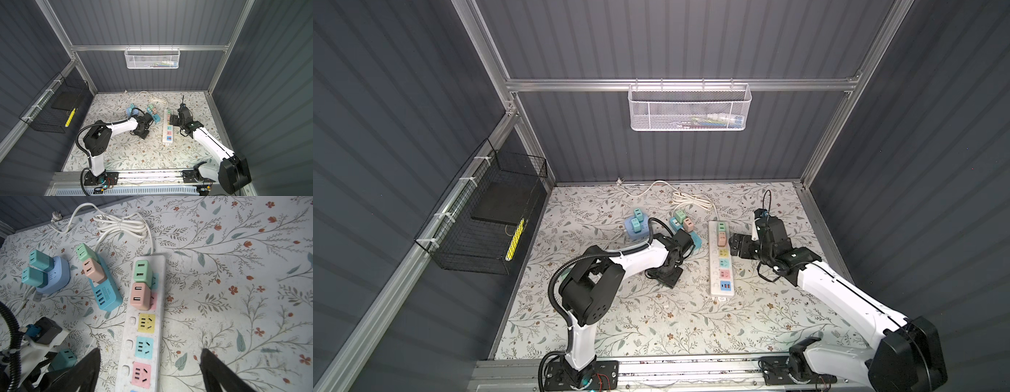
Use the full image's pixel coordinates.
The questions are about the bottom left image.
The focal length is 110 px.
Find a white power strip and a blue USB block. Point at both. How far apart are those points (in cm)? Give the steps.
White power strip: pixel (144, 315), depth ≈ 22.4 cm
Blue USB block: pixel (106, 296), depth ≈ 25.8 cm
Offset across the image ≈ 9.5 cm
Depth offset = 25.8 - 22.4 = 3.4 cm
Distance = sqrt(offset across the image^2 + depth offset^2) = sqrt(9.5^2 + 3.4^2) = 10.1 cm
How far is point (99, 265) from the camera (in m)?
0.261
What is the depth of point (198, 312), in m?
0.228
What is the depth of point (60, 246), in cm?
40.4
